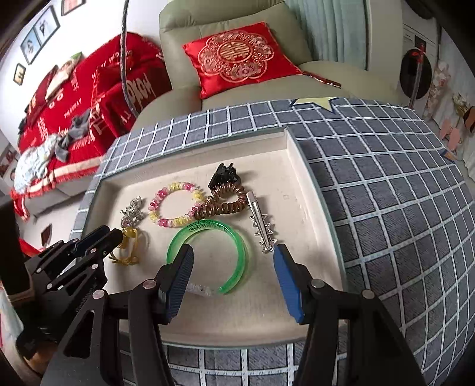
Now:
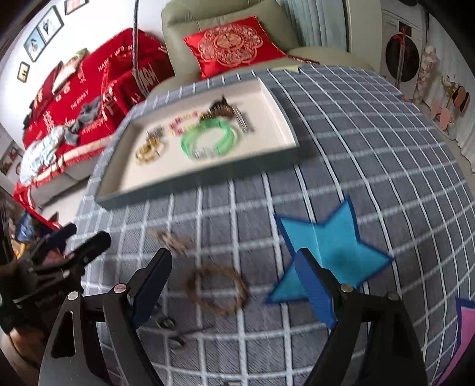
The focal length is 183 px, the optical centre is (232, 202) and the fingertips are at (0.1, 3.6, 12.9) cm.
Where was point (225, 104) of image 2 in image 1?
[234, 180]
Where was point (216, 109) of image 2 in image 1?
[220, 189]
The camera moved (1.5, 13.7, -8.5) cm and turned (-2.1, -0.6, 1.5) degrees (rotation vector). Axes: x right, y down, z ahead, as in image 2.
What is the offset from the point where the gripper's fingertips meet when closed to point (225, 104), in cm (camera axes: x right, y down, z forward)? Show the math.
Same point in image 1: (234, 180)
Lens distortion: too large to triangulate
Estimated depth ≈ 28.6 cm
Right of the camera ≈ -1.2 cm
Down from the camera ≈ -17.2 cm
Offset = (right, down, depth) - fingertips = (-1.2, -17.2, 28.6) - (0.1, 3.6, 12.9) = (-1.3, -20.8, 15.7) cm
Between the fingers? no
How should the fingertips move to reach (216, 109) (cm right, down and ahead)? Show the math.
Same point in image 1: (220, 189)
Lens distortion: too large to triangulate
Estimated depth ≈ 27.5 cm
Right of the camera ≈ -2.6 cm
Down from the camera ≈ -15.5 cm
Offset = (right, down, depth) - fingertips = (-2.6, -15.5, 27.5) - (0.1, 3.6, 12.9) = (-2.7, -19.1, 14.6) cm
Between the fingers? no
